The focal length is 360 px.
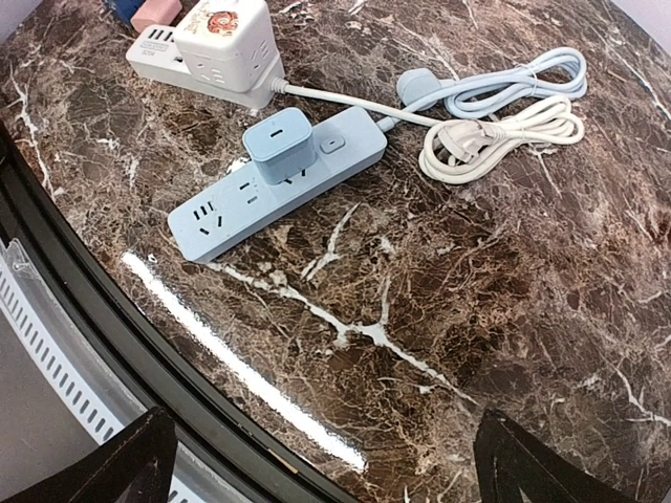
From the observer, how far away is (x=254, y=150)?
0.700ft

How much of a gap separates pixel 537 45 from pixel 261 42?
0.982 ft

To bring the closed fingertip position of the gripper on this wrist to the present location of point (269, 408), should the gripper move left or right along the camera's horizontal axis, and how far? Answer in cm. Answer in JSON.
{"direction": "left", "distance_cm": 4.2}

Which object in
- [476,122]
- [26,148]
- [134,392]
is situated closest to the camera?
[476,122]

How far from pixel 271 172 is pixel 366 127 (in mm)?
84

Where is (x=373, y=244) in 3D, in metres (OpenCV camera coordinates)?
(0.037, -0.006, 0.272)

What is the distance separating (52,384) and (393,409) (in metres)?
0.307

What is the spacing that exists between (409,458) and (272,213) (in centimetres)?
21.4

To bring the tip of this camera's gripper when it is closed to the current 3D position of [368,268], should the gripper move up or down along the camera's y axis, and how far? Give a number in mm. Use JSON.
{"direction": "up", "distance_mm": 40}

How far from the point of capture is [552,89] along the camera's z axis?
0.272 metres

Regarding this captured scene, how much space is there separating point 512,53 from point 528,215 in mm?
180

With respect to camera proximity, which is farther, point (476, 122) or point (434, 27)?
point (434, 27)

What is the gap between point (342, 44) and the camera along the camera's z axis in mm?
305

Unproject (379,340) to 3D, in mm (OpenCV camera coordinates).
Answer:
(40, 65, 260)

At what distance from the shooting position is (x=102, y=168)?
0.954 feet

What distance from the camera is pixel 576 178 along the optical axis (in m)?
0.278

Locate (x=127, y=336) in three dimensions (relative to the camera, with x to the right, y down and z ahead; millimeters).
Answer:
(-165, 70, 263)

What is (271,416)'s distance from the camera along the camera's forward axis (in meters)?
0.251

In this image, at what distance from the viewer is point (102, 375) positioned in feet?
0.833

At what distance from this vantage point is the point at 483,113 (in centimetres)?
26.8

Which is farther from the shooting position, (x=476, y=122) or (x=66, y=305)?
(x=66, y=305)

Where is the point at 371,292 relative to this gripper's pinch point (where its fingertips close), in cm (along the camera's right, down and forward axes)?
(3.4, -2.2, 17.2)

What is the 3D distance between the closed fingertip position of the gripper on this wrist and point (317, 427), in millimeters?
175

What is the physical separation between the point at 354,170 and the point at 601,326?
261 mm

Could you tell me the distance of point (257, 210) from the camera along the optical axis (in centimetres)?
25.0

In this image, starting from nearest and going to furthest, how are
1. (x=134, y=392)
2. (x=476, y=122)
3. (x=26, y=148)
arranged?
(x=476, y=122), (x=134, y=392), (x=26, y=148)

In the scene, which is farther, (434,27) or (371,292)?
(434,27)
